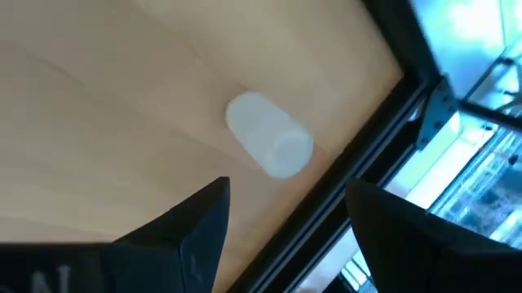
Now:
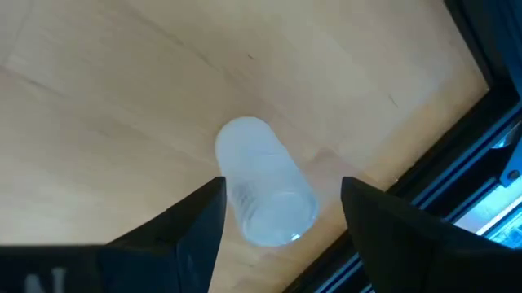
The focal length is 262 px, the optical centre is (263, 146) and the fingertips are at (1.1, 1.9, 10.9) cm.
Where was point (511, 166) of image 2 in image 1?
[422, 133]
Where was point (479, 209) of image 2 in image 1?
[404, 171]
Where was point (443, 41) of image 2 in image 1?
[368, 39]
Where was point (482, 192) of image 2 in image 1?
[405, 157]
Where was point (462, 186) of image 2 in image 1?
[391, 153]
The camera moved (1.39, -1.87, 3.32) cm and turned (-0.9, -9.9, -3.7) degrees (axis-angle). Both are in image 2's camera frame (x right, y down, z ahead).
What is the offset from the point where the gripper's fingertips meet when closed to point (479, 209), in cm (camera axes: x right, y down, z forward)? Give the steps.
In image 1: (404, 171)
Lens distortion: small
Without the rotation = (404, 171) rotated by (0.9, 9.9, 3.7) degrees = (467, 181)
Shift in y = 181 - 209 = -28 px
Pixels from centre = 181 - 146 = 35 px
Depth = (focal length * move down - pixels from centre * move ahead) / shift = (262 * (-1.87) - 35 * 3.32) / (-28) = (-489.94 - 116.2) / (-28) = -606.14 / (-28) = 21.6 cm
Right of the camera ≈ 18.1 cm
Down from the camera ≈ 5.4 cm
From the fingertips = (right, down, depth) - fingertips = (18.1, 5.4, 21.6) - (1.1, 1.9, 10.9) = (17.0, 3.5, 10.7) cm
Between the fingers? no
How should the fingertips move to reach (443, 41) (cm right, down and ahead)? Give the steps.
In image 1: (368, 39)
Lens distortion: small, but the shift is too small to rely on once the turn is undone
Depth by eye ≈ 14.9 cm
Right of the camera ≈ 10.4 cm
Down from the camera ≈ -6.1 cm
From the fingertips = (right, down, depth) - fingertips = (10.4, -6.1, 14.9) - (1.1, 1.9, 10.9) = (9.3, -8.0, 4.0) cm
Between the fingers? no
